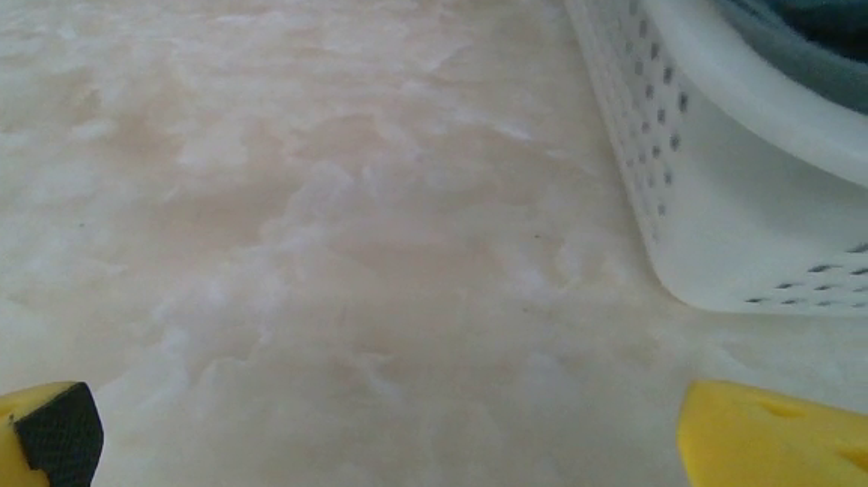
how far is the white perforated basket at <688, 167> away from the gripper tips
(in centimeters) Just the number.
10.1
